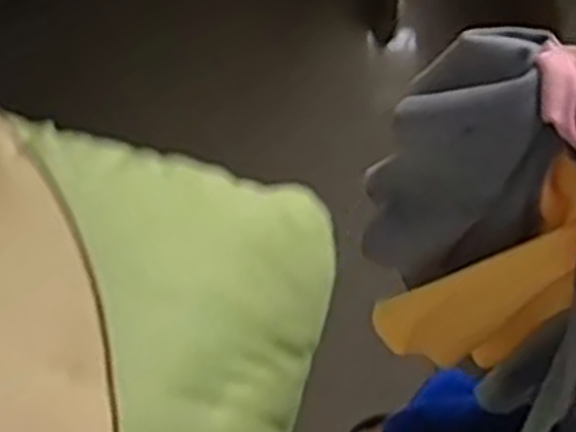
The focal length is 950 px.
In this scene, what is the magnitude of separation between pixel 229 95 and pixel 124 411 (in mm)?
912

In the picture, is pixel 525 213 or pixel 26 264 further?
pixel 26 264

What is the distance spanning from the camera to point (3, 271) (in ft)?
1.434

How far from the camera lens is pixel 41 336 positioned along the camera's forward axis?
42.5cm

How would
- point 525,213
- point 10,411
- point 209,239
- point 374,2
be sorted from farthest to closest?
point 374,2 → point 209,239 → point 10,411 → point 525,213

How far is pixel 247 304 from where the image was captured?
1.506 ft

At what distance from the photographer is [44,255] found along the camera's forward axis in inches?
17.37

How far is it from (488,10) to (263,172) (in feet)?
1.296

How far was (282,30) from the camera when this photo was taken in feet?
4.151

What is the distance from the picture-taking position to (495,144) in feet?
1.006

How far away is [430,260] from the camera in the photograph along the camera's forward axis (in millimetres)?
350

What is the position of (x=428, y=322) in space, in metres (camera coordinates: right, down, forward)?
(0.052, 0.039, 0.355)

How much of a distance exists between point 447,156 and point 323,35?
95.7cm

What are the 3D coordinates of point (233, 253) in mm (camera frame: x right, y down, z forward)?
(-26, 18, 460)

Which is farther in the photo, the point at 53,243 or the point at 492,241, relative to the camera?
the point at 53,243

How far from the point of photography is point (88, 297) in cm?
43.3

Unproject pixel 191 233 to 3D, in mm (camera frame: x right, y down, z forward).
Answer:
(-46, 8, 458)

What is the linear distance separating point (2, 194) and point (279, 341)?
152mm

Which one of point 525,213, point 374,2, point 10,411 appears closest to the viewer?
point 525,213

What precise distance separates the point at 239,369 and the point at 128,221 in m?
0.086

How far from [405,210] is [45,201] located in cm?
19.2

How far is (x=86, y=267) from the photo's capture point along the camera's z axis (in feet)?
1.441

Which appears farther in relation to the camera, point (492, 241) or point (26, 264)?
point (26, 264)
